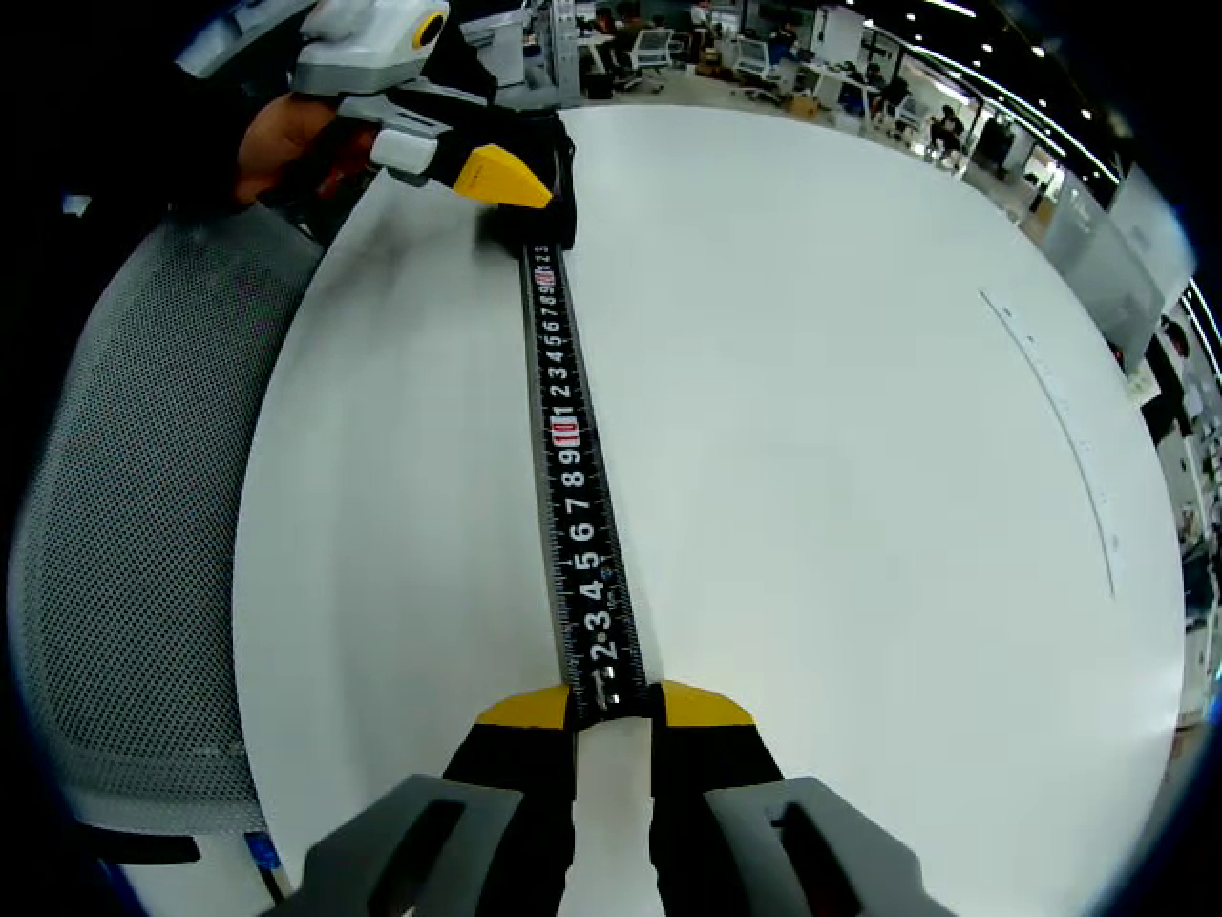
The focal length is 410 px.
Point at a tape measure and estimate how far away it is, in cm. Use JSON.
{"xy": [592, 602], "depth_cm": 11.7}
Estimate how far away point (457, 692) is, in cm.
12.8
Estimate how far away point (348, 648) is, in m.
0.132
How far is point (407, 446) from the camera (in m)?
0.165
